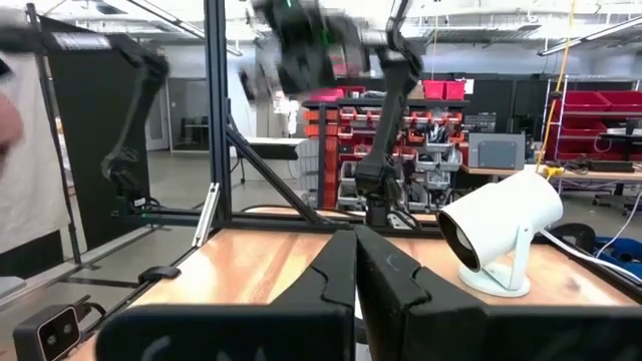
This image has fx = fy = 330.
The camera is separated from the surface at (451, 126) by 2.15 m.
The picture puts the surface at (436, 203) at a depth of 2.21 m.
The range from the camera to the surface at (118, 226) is 2.64 m.
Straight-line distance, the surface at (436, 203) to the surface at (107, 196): 2.46 m.
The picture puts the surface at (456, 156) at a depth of 2.13 m.
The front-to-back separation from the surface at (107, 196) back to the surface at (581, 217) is 0.67 m.
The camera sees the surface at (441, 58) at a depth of 4.55 m.
